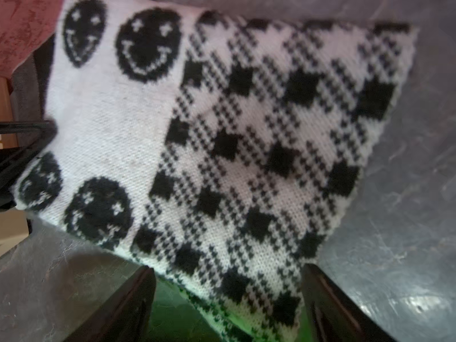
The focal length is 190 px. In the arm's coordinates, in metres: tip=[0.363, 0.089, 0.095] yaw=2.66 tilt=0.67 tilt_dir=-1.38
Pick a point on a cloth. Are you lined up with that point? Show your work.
Cloth: pixel (220, 119)
Spot straight below the gripper: (256, 247)
Error right in the picture: about -0.027 m
Error up in the picture: about 0.088 m
Picture right, in the arm's axes = (cos(yaw), sin(yaw)) = (cos(2.66), sin(2.66)) = (-0.886, 0.463)
Picture up, in the arm's axes = (-sin(yaw), cos(yaw)) = (-0.463, -0.886)
Move = error right * picture right + error up * picture up = -0.027 * (-0.886, 0.463) + 0.088 * (-0.463, -0.886) = (-0.017, -0.090) m
New position = tip + move = (0.363, 0.089) + (-0.017, -0.090) = (0.346, -0.001) m
Length of the move = sqrt((-0.017)^2 + (-0.090)^2) = 0.092 m
Lined up (within 0.02 m)? 0.092 >= 0.02, so no
